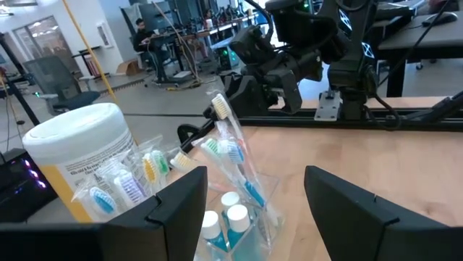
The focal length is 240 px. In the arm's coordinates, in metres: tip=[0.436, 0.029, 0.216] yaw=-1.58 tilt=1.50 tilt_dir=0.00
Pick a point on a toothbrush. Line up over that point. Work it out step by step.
Toothbrush: pixel (105, 202)
Spot straight below the gripper: below the picture
Error right in the picture ≈ -0.139 m
Error up in the picture ≈ 0.075 m
Picture right, in the arm's axes = (cos(yaw), sin(yaw)) = (cos(-1.58), sin(-1.58)) = (-0.009, -1.000)
Picture up, in the arm's axes = (-sin(yaw), cos(yaw)) = (1.000, -0.009)
Move = error right * picture right + error up * picture up = -0.139 * (-0.009, -1.000) + 0.075 * (1.000, -0.009) = (0.076, 0.138) m
Goal = tip + move = (0.436, 0.029) + (0.076, 0.138) = (0.512, 0.167) m
Length of the move = sqrt(0.076^2 + 0.138^2) = 0.158 m
Lined up before moving (within 0.02 m)? 0.158 >= 0.02, so no
